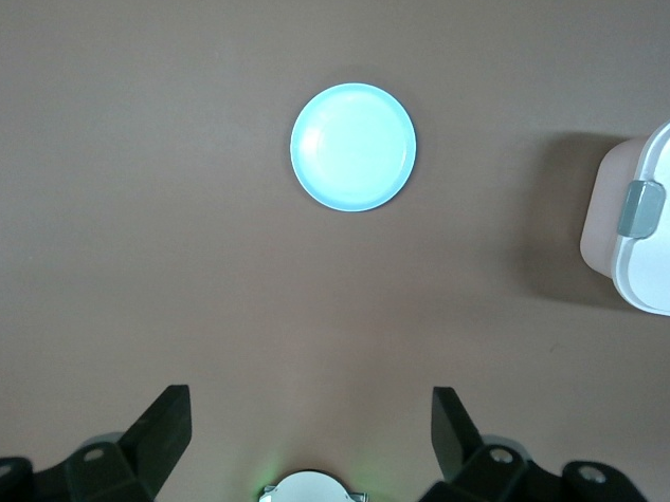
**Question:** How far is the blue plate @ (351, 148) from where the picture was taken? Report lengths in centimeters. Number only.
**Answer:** 61.9

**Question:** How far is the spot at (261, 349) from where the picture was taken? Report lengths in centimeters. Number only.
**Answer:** 69.3

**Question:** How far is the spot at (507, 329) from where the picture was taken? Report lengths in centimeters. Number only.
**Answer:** 65.7

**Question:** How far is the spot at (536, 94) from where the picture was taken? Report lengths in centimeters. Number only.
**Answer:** 59.1

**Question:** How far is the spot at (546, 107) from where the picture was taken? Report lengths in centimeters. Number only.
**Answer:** 59.3

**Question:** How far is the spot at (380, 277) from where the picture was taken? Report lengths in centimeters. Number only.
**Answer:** 65.7

